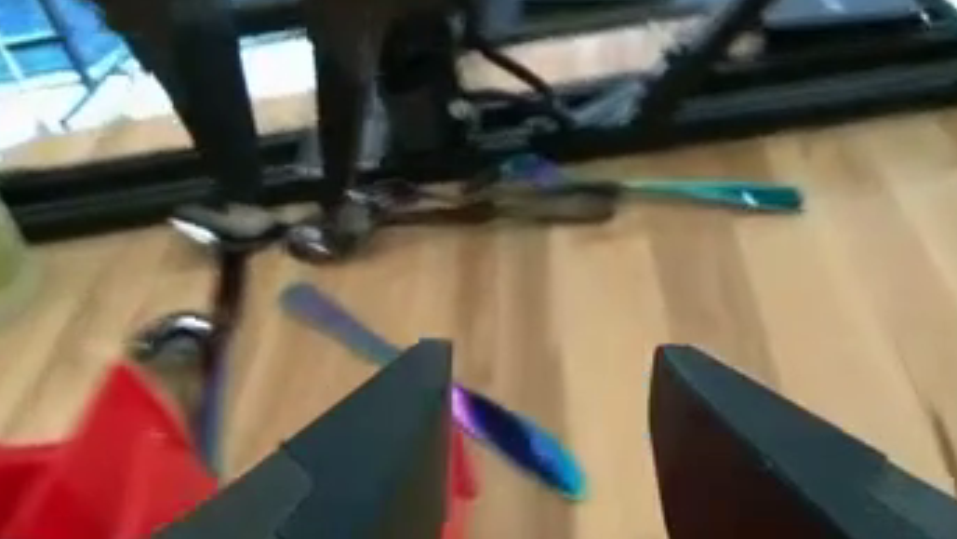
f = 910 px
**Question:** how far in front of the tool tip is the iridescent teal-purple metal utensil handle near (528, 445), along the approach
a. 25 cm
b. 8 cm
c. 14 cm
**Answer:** a

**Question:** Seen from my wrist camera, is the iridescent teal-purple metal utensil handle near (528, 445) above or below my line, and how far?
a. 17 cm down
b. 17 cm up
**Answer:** a

